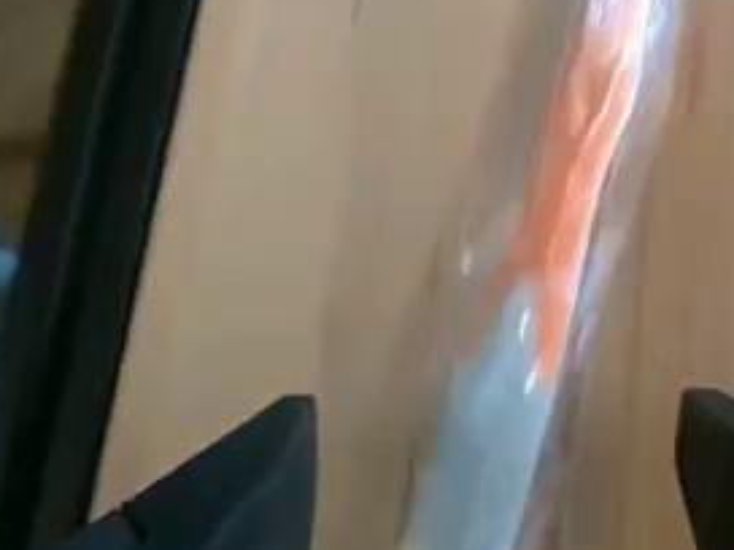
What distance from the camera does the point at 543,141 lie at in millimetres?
114

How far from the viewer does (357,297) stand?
118 mm

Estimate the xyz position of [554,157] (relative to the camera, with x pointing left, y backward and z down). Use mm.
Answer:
(-25, -114, -15)

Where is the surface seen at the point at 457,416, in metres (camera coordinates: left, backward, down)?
(-0.012, -0.111, 0.018)

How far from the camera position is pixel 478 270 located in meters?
0.112

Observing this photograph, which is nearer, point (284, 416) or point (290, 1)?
point (284, 416)

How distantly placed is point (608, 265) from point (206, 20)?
0.068 metres

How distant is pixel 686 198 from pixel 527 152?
0.022 m

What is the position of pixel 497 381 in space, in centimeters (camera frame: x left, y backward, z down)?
(-1.7, -11.0, 1.3)

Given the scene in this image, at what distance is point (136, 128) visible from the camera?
12.9 cm

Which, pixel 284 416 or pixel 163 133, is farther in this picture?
pixel 163 133

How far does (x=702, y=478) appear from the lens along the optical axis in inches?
3.76

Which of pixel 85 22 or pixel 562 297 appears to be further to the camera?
pixel 85 22

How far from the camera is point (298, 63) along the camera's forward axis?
12.6cm

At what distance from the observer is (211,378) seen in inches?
4.72

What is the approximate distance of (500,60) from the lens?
0.387ft

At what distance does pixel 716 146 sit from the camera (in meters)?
0.112

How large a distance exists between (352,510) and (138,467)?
30mm

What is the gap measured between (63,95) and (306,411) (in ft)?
0.211

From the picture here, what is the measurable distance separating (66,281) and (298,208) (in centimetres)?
3.4
